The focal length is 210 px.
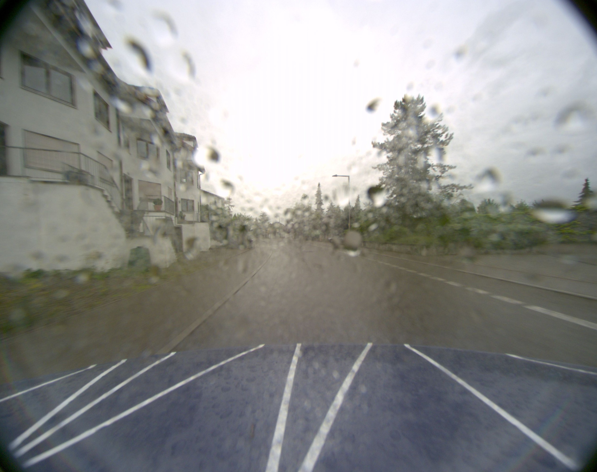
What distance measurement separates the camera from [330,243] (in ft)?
108

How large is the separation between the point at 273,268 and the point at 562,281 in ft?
33.1

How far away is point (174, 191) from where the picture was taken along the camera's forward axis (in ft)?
53.7

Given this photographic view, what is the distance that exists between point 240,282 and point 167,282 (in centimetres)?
255

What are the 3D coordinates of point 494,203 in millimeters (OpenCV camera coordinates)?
(40727, -7316, 43751)

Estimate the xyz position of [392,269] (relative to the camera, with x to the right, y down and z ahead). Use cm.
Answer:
(396, 135, 898)

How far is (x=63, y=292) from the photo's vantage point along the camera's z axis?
5.52 metres

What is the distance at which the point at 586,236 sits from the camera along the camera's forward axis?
15728mm

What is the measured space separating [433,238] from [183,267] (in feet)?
49.9

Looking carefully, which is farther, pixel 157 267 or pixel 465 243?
pixel 465 243

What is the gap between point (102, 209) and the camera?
7788mm

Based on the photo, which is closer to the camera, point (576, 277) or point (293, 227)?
point (576, 277)

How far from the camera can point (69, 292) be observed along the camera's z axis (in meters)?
5.60

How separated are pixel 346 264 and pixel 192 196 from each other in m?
17.2

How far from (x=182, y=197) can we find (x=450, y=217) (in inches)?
996

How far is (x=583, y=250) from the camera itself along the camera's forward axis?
41.8 ft

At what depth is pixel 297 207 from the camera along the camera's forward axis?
5205 cm

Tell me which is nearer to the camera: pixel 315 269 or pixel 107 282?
pixel 107 282

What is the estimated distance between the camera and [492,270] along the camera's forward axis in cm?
768

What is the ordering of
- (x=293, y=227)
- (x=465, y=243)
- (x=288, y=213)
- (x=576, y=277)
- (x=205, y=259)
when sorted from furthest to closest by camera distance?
(x=293, y=227) > (x=288, y=213) > (x=205, y=259) > (x=465, y=243) > (x=576, y=277)

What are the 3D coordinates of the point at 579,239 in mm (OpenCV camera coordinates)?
(21183, 54, 15875)

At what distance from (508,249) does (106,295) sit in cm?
1779

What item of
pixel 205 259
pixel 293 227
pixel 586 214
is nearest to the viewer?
pixel 205 259
